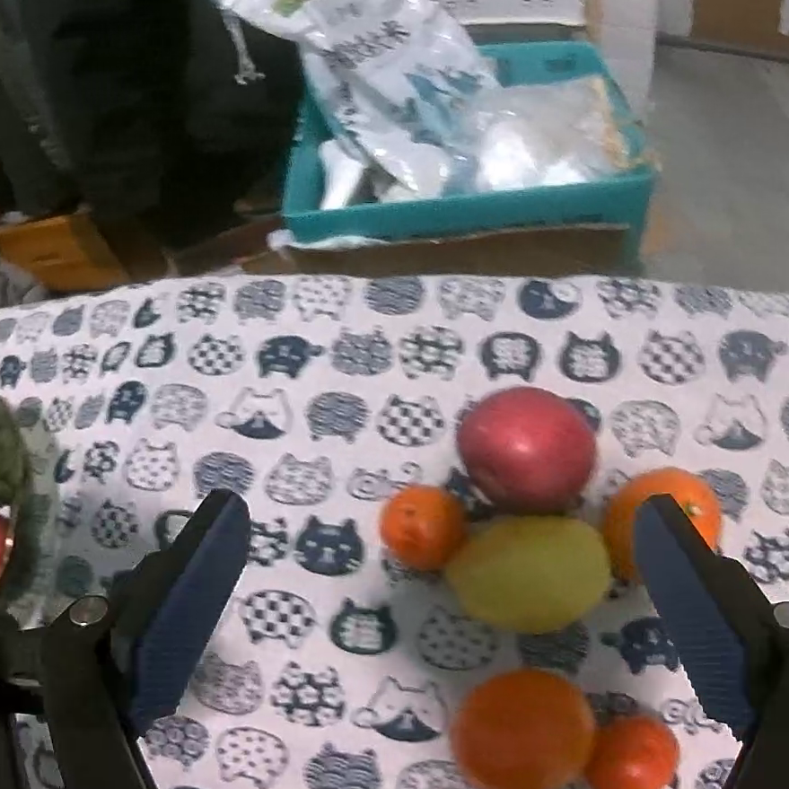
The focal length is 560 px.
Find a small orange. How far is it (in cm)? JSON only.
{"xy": [524, 732], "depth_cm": 19.6}
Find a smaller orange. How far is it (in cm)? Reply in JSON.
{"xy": [425, 521], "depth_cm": 27.5}
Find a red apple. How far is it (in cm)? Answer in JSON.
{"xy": [524, 444], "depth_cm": 27.0}
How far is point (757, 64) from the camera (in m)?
1.24
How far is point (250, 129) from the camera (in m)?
0.61
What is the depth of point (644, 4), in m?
0.84
